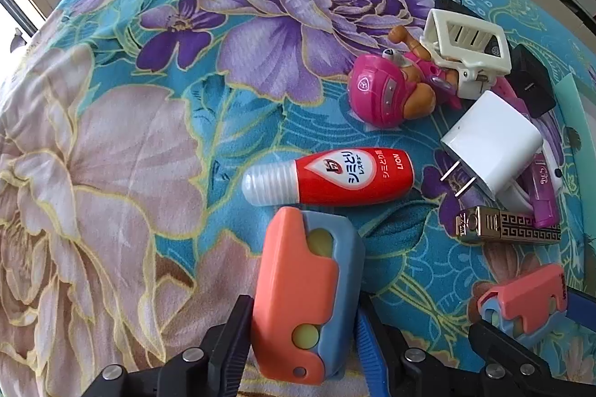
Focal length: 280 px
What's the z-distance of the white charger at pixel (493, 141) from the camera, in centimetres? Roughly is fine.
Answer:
11 cm
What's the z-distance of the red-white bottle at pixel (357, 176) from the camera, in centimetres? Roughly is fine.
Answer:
11 cm
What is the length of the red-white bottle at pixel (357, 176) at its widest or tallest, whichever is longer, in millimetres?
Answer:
75 mm
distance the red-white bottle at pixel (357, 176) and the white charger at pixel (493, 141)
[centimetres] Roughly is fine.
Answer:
7 cm
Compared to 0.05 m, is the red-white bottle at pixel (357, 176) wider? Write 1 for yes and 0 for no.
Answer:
0
